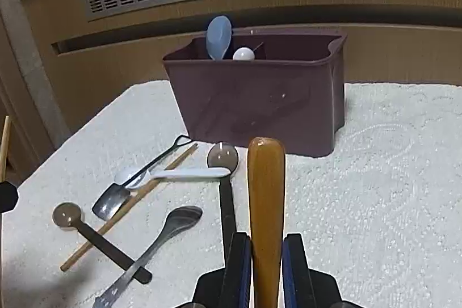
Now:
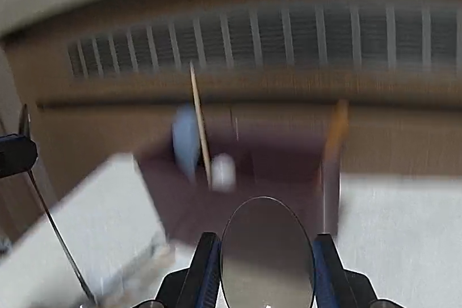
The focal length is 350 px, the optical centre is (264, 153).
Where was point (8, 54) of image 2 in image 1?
[24, 2]
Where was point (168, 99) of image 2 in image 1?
[183, 24]
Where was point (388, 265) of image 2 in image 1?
[391, 150]
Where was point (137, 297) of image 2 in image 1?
[163, 185]
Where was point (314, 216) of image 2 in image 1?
[323, 89]
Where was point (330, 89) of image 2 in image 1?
[331, 3]
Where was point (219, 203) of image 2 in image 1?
[240, 86]
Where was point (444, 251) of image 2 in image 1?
[440, 135]
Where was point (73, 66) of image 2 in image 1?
[91, 4]
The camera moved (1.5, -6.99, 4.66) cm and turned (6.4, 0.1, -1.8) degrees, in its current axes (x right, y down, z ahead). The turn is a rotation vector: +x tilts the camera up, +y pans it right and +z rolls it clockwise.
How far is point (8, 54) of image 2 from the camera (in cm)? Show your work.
Same point in image 1: (24, 2)
Lens distortion: too large to triangulate
Depth by eye: about 55.6 cm
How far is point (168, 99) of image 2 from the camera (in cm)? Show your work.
Same point in image 1: (183, 24)
Lens distortion: too large to triangulate
Depth by eye: about 47.5 cm
